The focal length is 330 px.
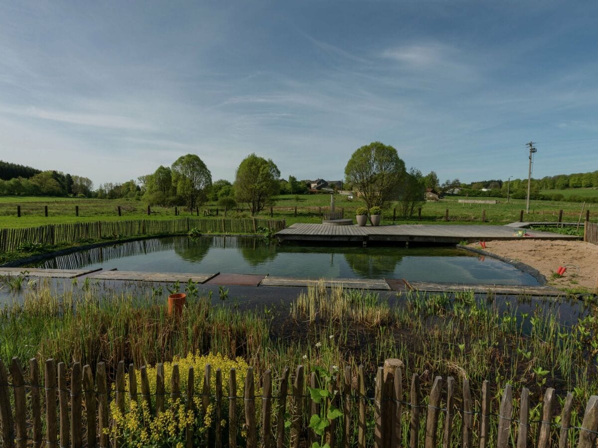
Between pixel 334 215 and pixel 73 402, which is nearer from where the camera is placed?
pixel 73 402

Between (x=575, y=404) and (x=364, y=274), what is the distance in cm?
666

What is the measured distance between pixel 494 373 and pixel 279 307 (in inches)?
124

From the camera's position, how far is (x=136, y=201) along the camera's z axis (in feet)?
169

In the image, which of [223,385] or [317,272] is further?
[317,272]

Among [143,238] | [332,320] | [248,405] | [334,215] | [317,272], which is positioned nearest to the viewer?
[248,405]

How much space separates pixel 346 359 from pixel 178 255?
1002 centimetres

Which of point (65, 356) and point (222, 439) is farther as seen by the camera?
point (65, 356)

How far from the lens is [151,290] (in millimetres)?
6340

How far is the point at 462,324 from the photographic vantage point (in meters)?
4.75

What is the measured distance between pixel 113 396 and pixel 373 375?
2.34 meters

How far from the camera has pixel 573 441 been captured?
2.19m

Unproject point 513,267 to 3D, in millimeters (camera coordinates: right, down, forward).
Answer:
(6579, 1322, 10078)

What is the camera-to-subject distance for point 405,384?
3109 millimetres

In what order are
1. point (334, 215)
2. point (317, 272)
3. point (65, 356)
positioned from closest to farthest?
point (65, 356)
point (317, 272)
point (334, 215)

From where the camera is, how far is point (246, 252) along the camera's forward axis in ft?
43.4

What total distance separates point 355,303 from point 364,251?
8870mm

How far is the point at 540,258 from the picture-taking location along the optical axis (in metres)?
10.5

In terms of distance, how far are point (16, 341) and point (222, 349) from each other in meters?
2.24

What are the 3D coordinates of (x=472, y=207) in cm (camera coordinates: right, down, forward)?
(2325, -217, 4400)

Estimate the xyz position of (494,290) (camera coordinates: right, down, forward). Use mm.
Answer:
(3752, 1289, 6320)

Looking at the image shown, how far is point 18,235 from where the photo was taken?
424 inches

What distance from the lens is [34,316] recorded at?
445 centimetres
